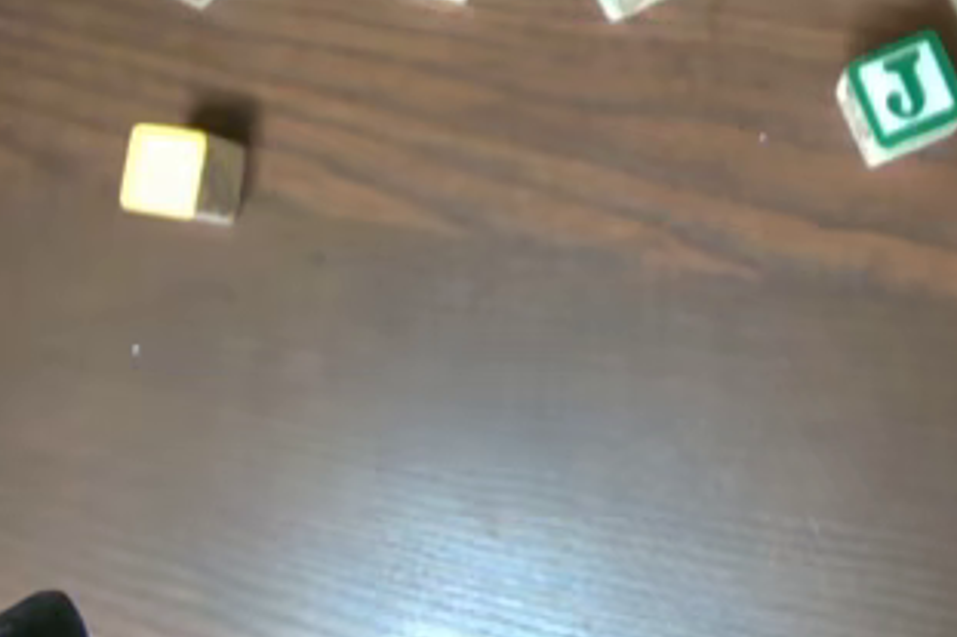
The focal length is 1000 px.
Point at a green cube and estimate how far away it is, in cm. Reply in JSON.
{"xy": [903, 100], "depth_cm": 30.9}
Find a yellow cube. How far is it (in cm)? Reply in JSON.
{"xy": [186, 164], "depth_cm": 35.3}
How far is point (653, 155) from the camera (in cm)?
35.3
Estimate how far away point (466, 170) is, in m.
0.36
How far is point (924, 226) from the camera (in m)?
0.34
